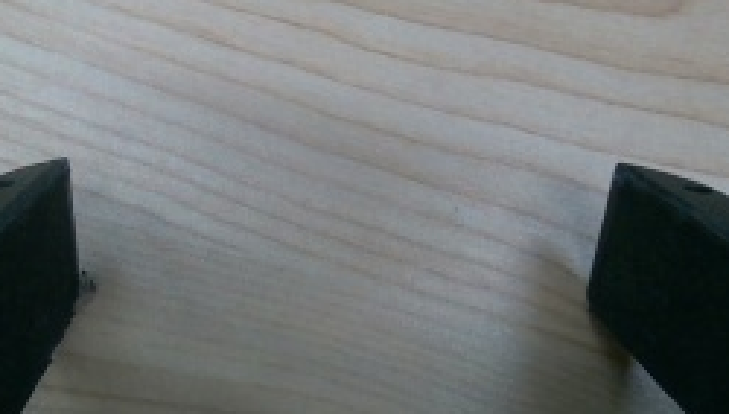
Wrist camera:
Measured from the camera, the spot at pixel [380, 228] is 10.8 cm away.
The camera sees the spot at pixel [252, 56] at a depth of 11.9 cm.
Relative to the camera, the spot at pixel [488, 7] sits at a depth of 13.0 cm.
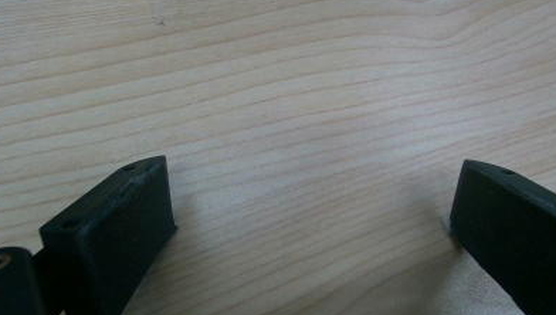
Measured from the camera, the spot at pixel [111, 40] is 13.3 cm away.
The camera sees the spot at pixel [315, 57] at a depth of 12.8 cm.
Relative to the camera, the spot at pixel [68, 128] sits at a depth of 11.3 cm.
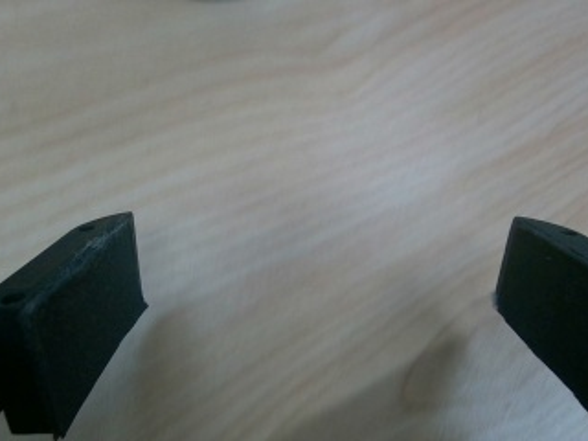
Measured from the camera, the spot at pixel [254, 407] is 9.6 cm away.
The camera sees the spot at pixel [399, 256] at a depth of 11.8 cm.
Relative to the camera, the spot at pixel [307, 346] sits at a depth of 10.4 cm.
